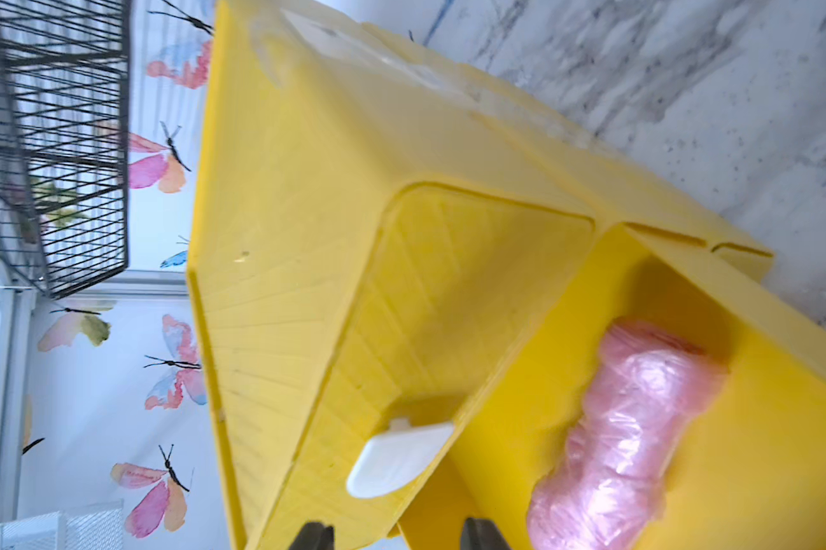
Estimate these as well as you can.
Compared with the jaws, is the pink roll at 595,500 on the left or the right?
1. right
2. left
1. right
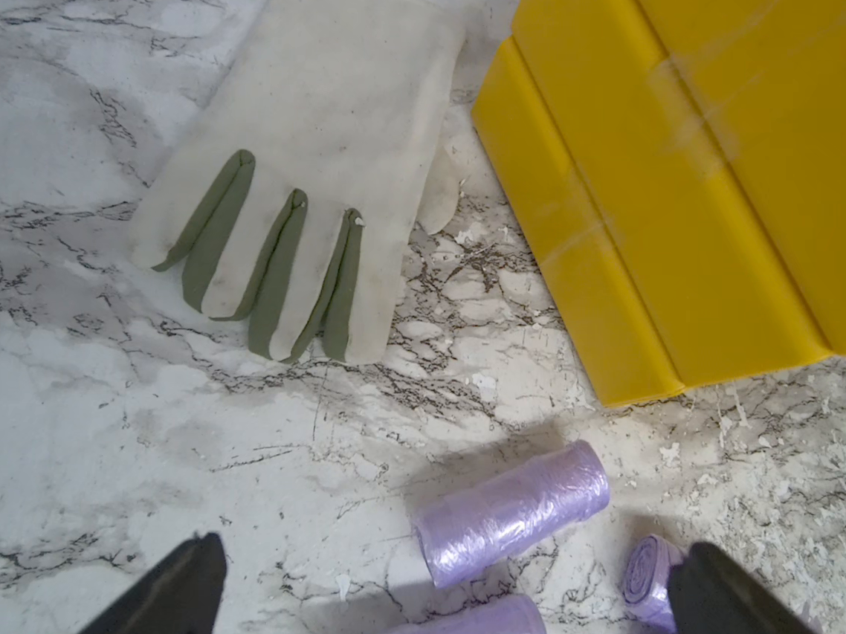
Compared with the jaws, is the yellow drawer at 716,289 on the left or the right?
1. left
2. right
2. right
